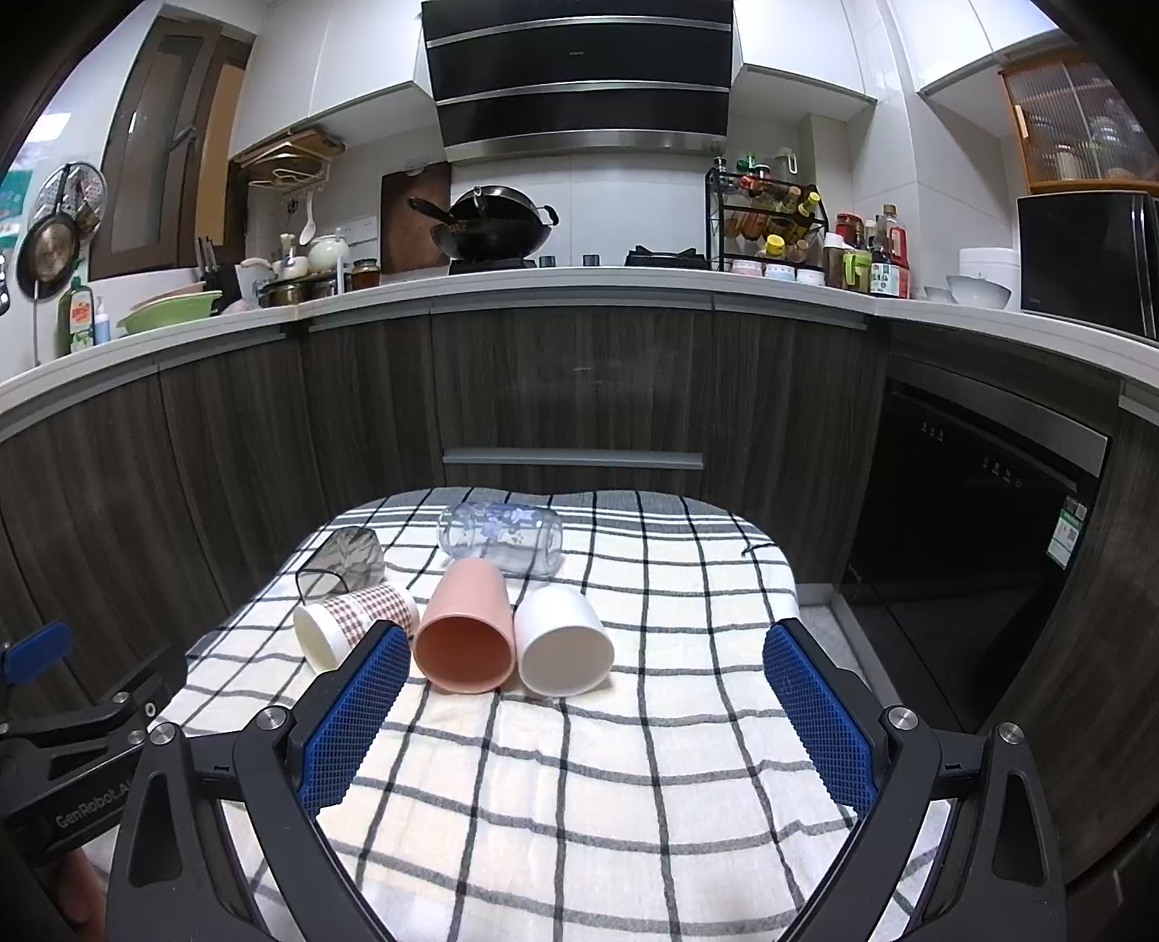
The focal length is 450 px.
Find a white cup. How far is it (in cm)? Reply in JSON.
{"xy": [565, 649], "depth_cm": 29.1}
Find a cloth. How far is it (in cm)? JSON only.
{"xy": [661, 803], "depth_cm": 22.0}
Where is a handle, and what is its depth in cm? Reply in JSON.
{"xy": [416, 204], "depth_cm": 75.2}
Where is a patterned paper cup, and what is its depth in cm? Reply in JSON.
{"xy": [327, 626], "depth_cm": 27.3}
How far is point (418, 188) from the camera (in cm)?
117.8
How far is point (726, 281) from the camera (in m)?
0.756
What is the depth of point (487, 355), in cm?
88.7
